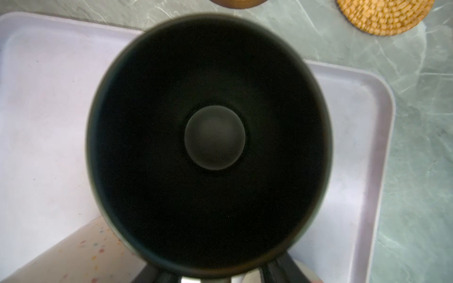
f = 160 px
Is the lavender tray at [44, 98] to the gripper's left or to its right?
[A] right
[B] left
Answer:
B
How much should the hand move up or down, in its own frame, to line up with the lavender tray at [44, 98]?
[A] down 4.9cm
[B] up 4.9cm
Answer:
B
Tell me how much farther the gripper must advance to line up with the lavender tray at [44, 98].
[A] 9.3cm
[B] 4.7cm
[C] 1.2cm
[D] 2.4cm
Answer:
A
